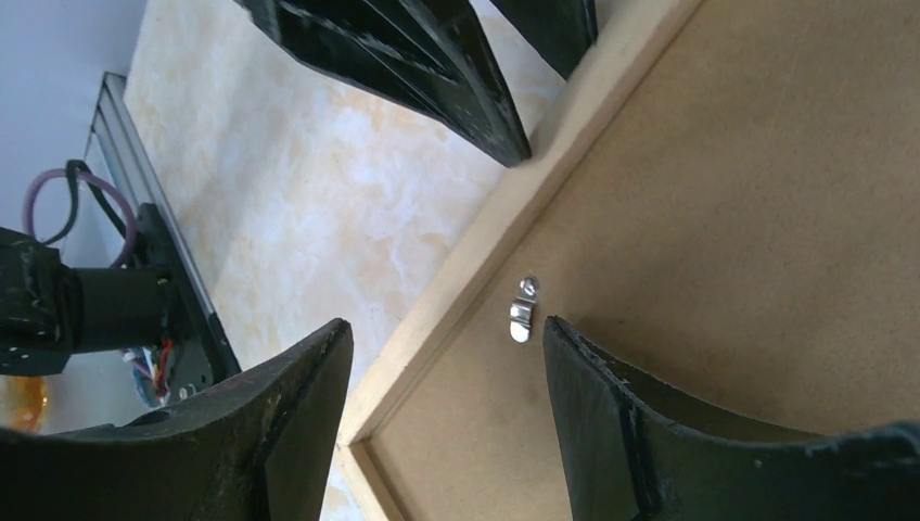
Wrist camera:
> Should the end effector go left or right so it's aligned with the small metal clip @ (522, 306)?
right
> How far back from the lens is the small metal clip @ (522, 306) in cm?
16.3
